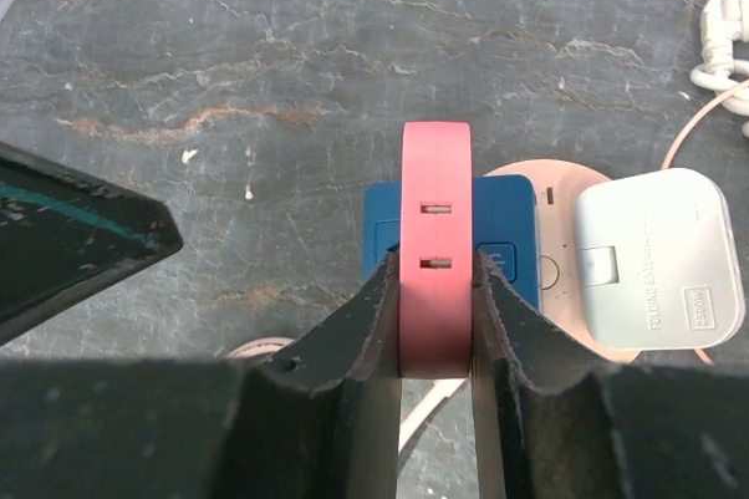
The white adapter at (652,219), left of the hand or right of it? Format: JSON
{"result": "right"}
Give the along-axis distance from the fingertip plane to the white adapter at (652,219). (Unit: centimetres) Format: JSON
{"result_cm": 3.7}
